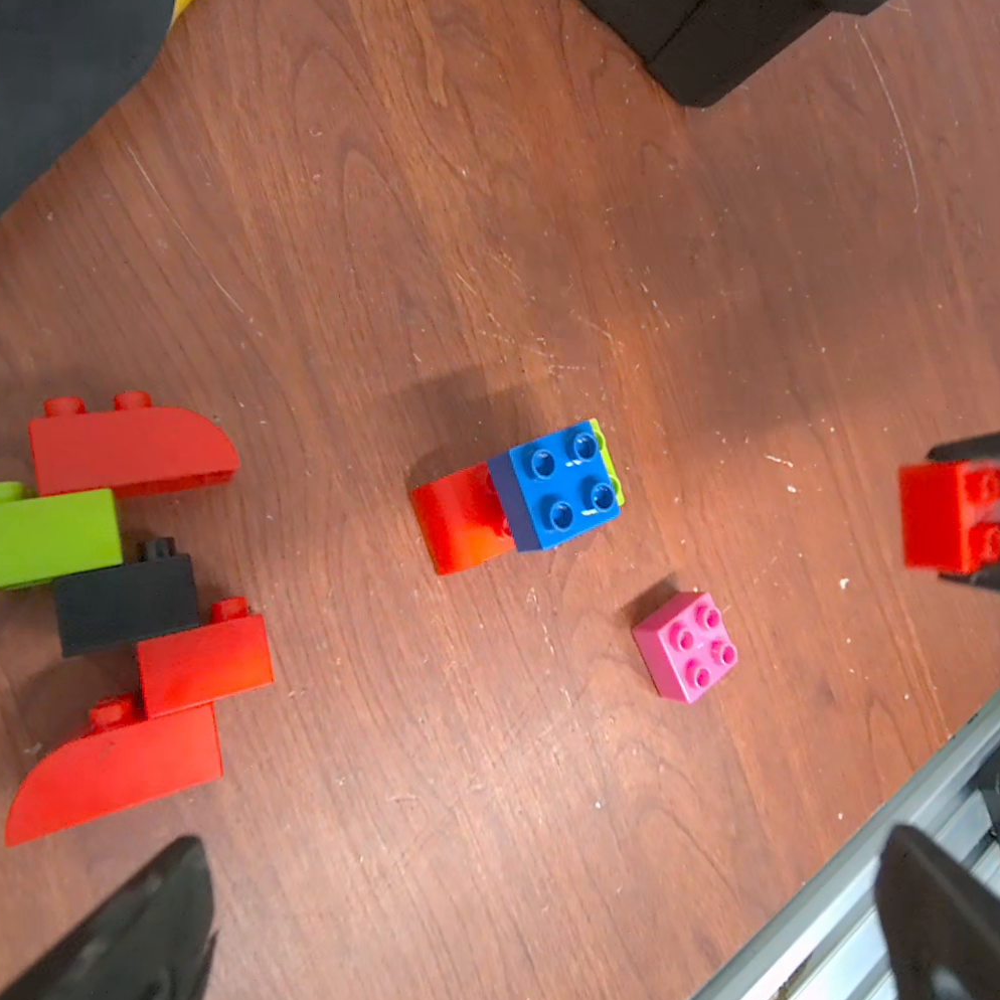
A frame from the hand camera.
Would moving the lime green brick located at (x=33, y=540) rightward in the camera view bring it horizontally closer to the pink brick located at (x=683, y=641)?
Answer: Yes
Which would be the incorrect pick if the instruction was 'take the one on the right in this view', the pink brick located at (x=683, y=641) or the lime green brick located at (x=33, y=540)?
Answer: The lime green brick
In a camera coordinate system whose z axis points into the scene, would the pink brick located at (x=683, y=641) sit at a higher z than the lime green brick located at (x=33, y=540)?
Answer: Yes
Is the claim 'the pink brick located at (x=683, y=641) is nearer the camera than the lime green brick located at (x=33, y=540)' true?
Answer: No
